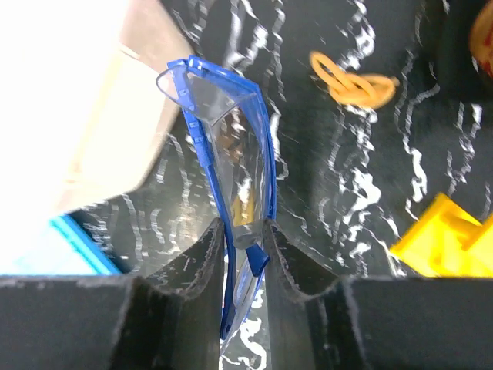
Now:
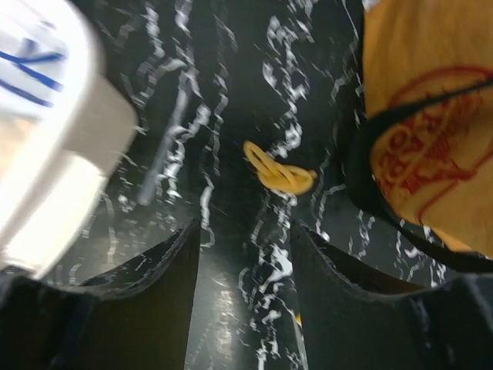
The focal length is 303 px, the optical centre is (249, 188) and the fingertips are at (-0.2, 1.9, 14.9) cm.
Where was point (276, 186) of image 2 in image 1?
[351, 100]
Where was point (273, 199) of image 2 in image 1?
[348, 118]
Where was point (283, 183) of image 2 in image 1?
[359, 96]
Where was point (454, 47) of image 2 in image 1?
out of view
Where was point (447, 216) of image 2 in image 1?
out of view
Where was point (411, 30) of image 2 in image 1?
out of view
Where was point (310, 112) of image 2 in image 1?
[383, 10]
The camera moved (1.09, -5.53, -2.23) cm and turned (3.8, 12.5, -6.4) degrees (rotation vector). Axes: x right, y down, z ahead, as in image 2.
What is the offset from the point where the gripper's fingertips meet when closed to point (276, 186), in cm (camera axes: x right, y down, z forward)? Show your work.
Same point in image 1: (351, 100)
Lens distortion: small
With the camera's turn undone = (351, 100) rotated by (-3.8, -12.5, 6.4) degrees = (288, 133)
Disparity in y = 133 - 186 = -53 px
Pixels from centre = 133 - 188 = -55 px
Depth = (focal length * move down - pixels from centre * move ahead) / disparity = (303 * (-5.53) - (-55) * (-2.23)) / (-53) = (-1675.59 - 122.65) / (-53) = -1798.24 / (-53) = 33.9 cm
Right of the camera = (x - centre x) * depth / focal length = (276 - 249) * 33.9 / 303 = 3.0 cm
Down from the camera = (y - centre y) * depth / focal length = (186 - 188) * 33.9 / 303 = -0.2 cm
Offset = (right, down, depth) - fingertips = (3.0, -0.2, 33.9) - (-0.2, 1.9, 14.9) = (3.2, -2.1, 19.0) cm
Between the fingers? no
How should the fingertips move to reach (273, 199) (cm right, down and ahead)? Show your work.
Same point in image 1: (348, 118)
Lens distortion: small
With the camera's turn undone = (348, 118) rotated by (-3.8, -12.5, 6.4) degrees = (284, 149)
Disparity in y = 149 - 199 = -50 px
Pixels from centre = 149 - 188 = -39 px
Depth = (focal length * move down - pixels from centre * move ahead) / disparity = (303 * (-5.53) - (-39) * (-2.23)) / (-50) = (-1675.59 - 86.97) / (-50) = -1762.56 / (-50) = 35.3 cm
Right of the camera = (x - centre x) * depth / focal length = (273 - 249) * 35.3 / 303 = 2.8 cm
Down from the camera = (y - centre y) * depth / focal length = (199 - 188) * 35.3 / 303 = 1.3 cm
Offset = (right, down, depth) - fingertips = (2.8, 1.3, 35.3) - (-0.2, 1.9, 14.9) = (3.0, -0.6, 20.4) cm
Between the fingers? no
